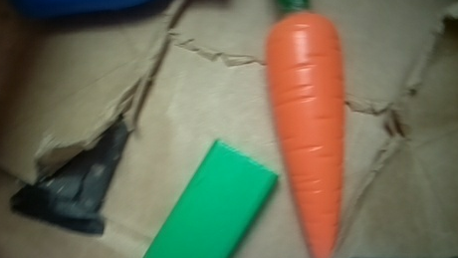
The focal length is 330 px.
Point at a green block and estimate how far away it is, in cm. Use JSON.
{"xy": [210, 219], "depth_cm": 12.9}
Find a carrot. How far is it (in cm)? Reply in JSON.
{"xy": [310, 114], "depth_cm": 11.4}
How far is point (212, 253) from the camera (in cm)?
12.8
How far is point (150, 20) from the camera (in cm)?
15.9
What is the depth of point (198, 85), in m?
0.151
